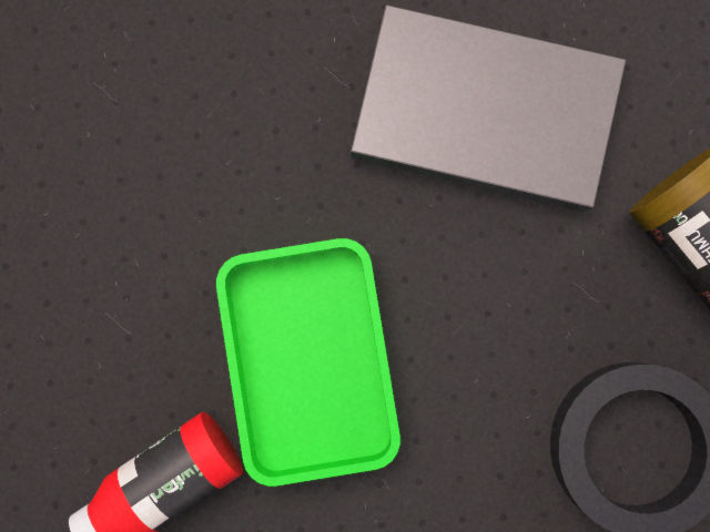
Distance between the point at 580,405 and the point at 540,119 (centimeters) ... 18 cm
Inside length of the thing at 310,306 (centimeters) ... 13 cm
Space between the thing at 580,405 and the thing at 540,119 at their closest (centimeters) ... 10 cm
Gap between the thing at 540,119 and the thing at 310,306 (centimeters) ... 6 cm
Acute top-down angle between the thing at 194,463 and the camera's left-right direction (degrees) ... 34°
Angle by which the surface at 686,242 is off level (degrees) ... 54°
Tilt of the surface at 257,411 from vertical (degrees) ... 90°
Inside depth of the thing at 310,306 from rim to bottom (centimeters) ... 2 cm
